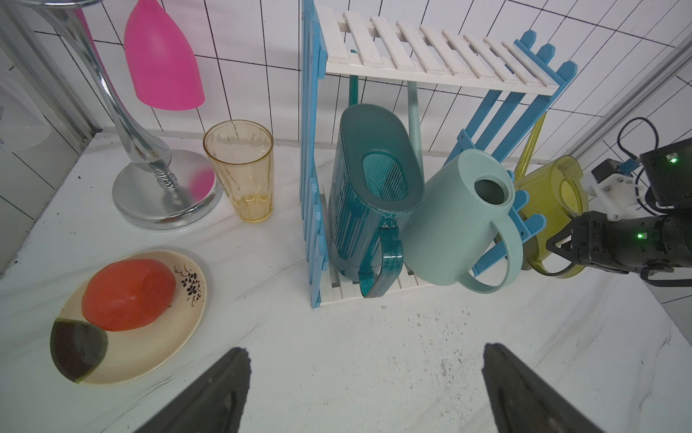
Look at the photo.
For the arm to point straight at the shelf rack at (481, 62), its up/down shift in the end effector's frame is 4.3 in up.
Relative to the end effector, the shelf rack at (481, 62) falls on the right.
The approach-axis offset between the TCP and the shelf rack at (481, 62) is 9.5 in.
